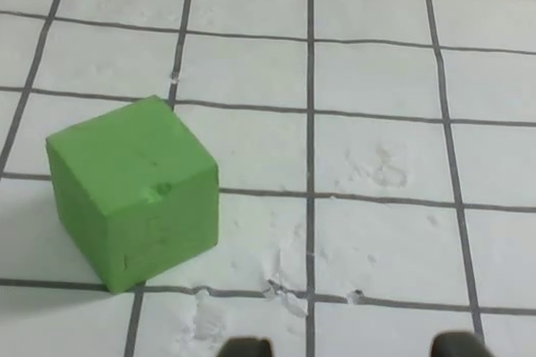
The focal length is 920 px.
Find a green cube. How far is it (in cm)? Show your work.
Location: (133, 167)
Edge pixels: (102, 116), (173, 264)
Apparent size = √((173 − 102)² + (264 − 116)²) = 164 px
Physical size ≈ 4.6 cm
Depth = focal length × physical size ÷ apparent size = 920 × 4.6 ÷ 164 = 25.8 cm
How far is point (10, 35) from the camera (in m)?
0.331
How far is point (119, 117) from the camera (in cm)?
25.2
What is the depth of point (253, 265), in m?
0.266
